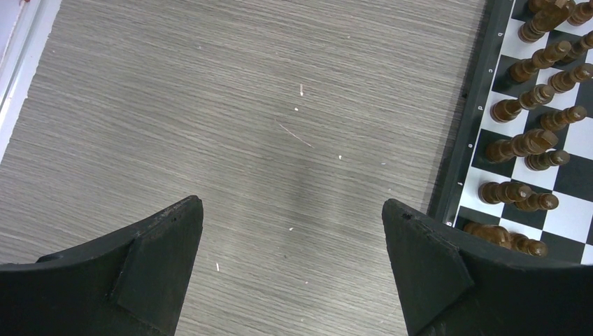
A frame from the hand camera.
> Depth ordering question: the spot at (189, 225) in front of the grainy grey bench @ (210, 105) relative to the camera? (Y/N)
Y
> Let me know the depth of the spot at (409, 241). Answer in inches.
The spot at (409, 241) appears at a camera distance of 4.4 inches.
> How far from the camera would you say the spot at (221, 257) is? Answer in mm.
From the lens, the spot at (221, 257) is about 253 millimeters away.
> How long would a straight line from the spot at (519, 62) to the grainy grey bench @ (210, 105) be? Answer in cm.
The distance separating the spot at (519, 62) and the grainy grey bench @ (210, 105) is roughly 25.0 centimeters.
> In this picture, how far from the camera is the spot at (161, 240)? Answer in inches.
Relative to the camera, the spot at (161, 240) sits at a depth of 4.1 inches.
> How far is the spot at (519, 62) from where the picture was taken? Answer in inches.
The depth of the spot at (519, 62) is 9.0 inches.
